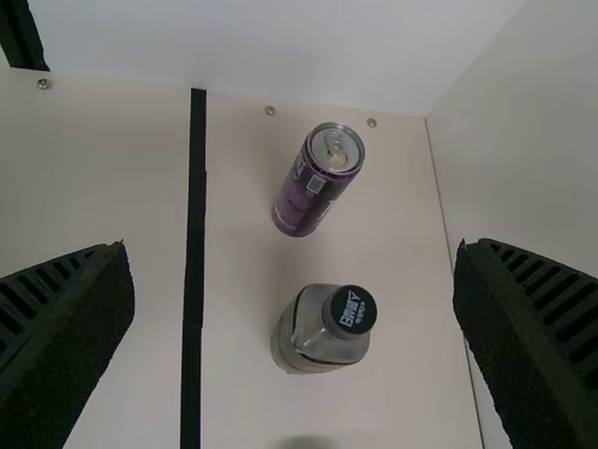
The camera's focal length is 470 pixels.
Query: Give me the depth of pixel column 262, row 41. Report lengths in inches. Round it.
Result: 21 in
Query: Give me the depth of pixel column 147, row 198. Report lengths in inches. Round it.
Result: 20 in
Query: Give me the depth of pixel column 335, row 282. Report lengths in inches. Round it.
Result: 21 in
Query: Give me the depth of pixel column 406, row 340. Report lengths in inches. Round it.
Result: 21 in
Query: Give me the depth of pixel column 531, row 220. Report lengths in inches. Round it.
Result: 18 in
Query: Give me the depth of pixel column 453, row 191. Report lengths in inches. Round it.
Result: 24 in
